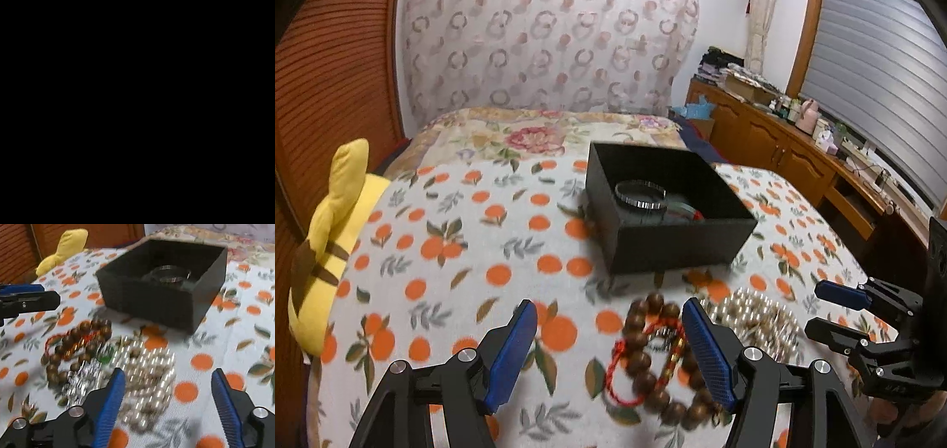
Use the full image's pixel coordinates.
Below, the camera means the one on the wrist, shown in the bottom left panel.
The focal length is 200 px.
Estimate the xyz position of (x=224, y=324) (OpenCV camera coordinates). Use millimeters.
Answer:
(97, -12, 209)

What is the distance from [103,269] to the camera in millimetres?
241

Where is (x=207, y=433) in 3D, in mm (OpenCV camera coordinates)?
(50, 75, 133)

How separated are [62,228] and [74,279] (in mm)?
685

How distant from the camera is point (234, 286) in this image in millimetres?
259

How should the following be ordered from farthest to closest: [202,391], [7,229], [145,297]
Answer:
[7,229], [145,297], [202,391]

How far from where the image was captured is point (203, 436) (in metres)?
0.132

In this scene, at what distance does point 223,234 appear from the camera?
3.900ft

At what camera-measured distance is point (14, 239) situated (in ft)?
2.290

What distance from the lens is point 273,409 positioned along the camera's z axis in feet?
0.423

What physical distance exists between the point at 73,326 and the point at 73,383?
10.2cm

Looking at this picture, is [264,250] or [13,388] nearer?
[13,388]

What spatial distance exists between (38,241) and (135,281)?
0.814 metres

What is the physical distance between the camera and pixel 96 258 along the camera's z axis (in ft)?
1.426

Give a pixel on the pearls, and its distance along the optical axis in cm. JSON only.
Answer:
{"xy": [149, 374], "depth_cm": 16.3}

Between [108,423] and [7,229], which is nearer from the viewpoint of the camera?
[108,423]

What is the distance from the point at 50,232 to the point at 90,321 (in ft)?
2.604

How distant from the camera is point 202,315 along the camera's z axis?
0.216m
